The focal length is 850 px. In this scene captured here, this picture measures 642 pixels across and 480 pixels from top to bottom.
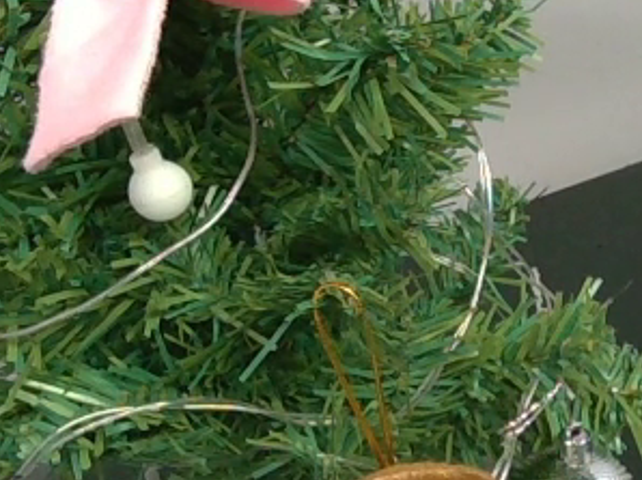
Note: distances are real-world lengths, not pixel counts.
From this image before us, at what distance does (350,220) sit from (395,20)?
0.06 meters

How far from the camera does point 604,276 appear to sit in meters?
0.66

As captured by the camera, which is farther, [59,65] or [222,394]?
[222,394]

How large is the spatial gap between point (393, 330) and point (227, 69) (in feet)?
0.28

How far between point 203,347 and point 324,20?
0.317ft

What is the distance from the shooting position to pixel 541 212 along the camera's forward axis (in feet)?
2.53

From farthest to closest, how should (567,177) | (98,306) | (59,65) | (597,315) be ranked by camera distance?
(567,177) → (597,315) → (98,306) → (59,65)

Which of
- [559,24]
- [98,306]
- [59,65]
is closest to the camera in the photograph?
[59,65]

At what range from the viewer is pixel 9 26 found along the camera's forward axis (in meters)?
0.19

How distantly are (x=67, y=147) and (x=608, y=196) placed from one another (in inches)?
27.09

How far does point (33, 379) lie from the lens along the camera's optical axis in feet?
0.77

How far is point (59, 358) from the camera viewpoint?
231 mm

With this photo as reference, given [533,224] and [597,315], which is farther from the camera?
[533,224]

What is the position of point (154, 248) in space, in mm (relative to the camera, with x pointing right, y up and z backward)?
(-41, -2, -222)

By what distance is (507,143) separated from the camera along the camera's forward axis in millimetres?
782

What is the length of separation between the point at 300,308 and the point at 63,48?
86mm

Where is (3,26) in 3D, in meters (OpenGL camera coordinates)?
(-0.066, 0.045, -0.189)

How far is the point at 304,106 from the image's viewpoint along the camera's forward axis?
22.3 cm

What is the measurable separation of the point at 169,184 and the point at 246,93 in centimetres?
3.0

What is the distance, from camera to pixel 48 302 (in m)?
0.21

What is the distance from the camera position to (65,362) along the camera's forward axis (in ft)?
0.76

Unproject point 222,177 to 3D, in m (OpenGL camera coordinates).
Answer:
(-0.026, 0.017, -0.241)
